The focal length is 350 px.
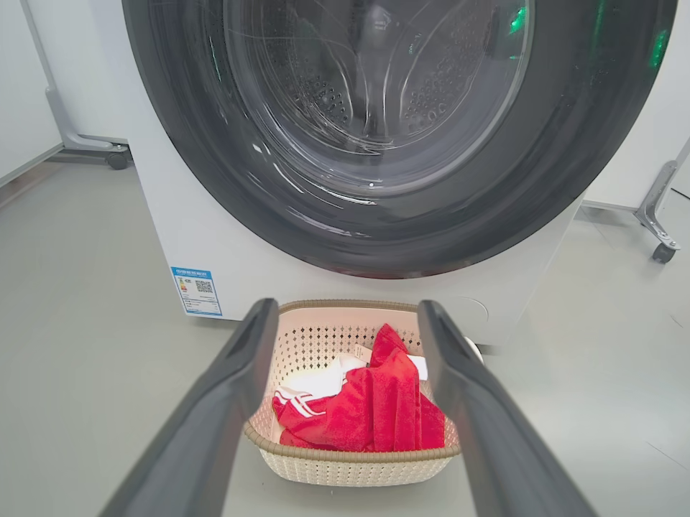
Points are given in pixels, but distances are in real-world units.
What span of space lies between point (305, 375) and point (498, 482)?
0.508 metres

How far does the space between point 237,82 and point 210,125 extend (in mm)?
56

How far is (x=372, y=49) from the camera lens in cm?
38.0

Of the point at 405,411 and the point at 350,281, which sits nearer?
the point at 405,411

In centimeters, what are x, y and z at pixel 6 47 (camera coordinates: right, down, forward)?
(-73.5, -45.9, 72.4)

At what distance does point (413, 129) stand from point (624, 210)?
3.174 ft

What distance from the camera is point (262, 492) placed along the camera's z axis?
1.387 feet

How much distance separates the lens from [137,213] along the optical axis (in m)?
0.864

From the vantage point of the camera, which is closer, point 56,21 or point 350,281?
point 350,281

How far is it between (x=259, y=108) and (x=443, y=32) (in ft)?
0.708

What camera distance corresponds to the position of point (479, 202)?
1.272 ft

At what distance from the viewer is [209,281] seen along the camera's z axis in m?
0.561

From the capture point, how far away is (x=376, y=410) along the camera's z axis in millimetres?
370

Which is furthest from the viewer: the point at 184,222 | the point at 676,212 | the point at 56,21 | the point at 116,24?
the point at 676,212

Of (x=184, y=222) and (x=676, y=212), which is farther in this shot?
(x=676, y=212)

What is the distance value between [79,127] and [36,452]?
2.856 feet

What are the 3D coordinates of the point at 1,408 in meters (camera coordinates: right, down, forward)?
(-0.473, 0.206, 0.474)

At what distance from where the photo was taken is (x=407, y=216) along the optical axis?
1.365 feet

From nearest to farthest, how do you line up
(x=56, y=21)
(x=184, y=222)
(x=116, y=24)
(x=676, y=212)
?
(x=116, y=24) < (x=184, y=222) < (x=56, y=21) < (x=676, y=212)

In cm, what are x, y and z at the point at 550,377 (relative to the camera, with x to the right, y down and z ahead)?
(35.0, 20.4, 58.7)

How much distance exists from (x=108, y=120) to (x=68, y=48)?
0.183 m

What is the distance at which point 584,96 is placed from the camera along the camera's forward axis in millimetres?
310

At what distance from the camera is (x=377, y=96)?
410 millimetres
